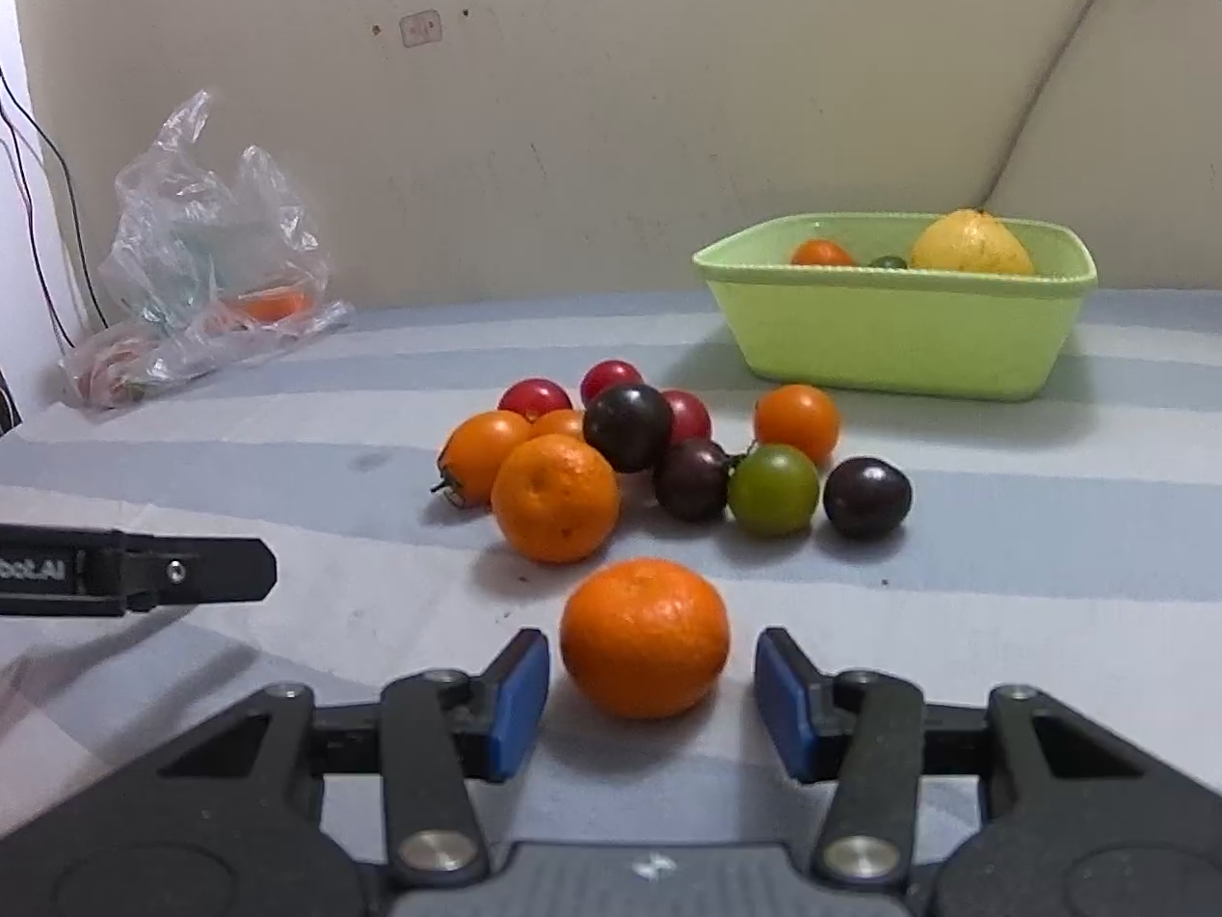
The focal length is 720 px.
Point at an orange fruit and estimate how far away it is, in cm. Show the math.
Pixel: (646, 629)
Opposite edges: (560, 638), (730, 638)
Size in pixels = 730 − 560 = 170 px
Real size ≈ 3.4 cm
Distance from the camera = focal length × real size ÷ size in pixels = 720 × 3.4 ÷ 170 = 14.4 cm
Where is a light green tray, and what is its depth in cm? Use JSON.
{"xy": [941, 333], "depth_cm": 26.1}
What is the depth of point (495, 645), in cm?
19.6
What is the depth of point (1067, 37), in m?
0.337
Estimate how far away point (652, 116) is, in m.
0.447
